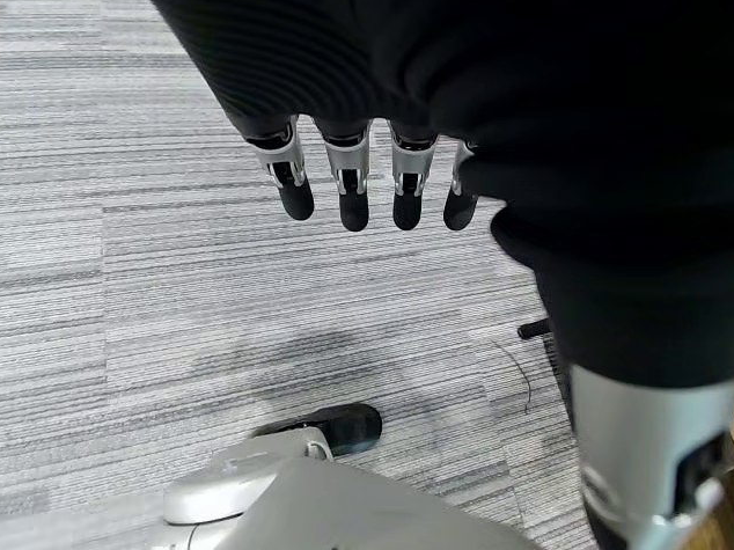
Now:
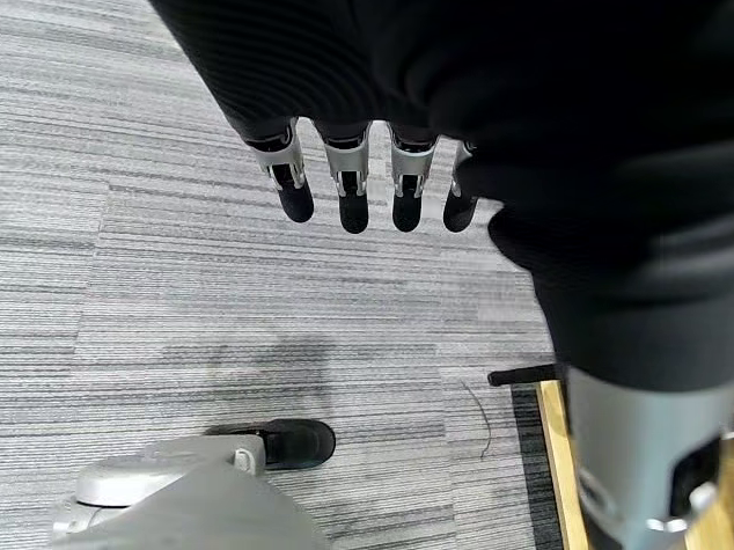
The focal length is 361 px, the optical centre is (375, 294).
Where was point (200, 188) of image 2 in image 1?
[194, 194]
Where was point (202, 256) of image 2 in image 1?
[212, 263]
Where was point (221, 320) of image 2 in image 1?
[245, 322]
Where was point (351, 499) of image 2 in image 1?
[407, 472]
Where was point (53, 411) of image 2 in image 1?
[99, 442]
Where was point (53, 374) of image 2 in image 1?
[91, 406]
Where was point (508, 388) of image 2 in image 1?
[540, 339]
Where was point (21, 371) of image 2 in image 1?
[58, 409]
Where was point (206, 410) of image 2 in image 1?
[249, 413]
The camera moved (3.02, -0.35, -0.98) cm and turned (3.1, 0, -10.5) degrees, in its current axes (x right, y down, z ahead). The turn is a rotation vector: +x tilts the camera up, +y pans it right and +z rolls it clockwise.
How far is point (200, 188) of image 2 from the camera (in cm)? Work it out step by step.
Match in image 1: (194, 194)
Lens distortion: small
Corrected for the turn = (194, 194) rotated by (-3.1, 0, 10.5) degrees = (216, 184)
Shift in x = 216 - 200 = 16 px
Pixels from centre = 216 - 375 = -159 px
Depth = (focal length * move right - pixels from centre * move ahead) / shift = (361 * 3.02 - (-159) * (-0.98)) / 16 = (1090.22 - 155.82) / 16 = 934.4 / 16 = 58.4 cm
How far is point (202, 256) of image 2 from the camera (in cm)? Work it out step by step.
Match in image 1: (212, 263)
Lens distortion: small
Corrected for the turn = (212, 263) rotated by (-3.1, 0, 10.5) degrees = (219, 254)
Shift in x = 219 - 202 = 17 px
Pixels from centre = 219 - 375 = -156 px
Depth = (focal length * move right - pixels from centre * move ahead) / shift = (361 * 3.02 - (-156) * (-0.98)) / 17 = (1090.22 - 152.88) / 17 = 937.34 / 17 = 55.1 cm
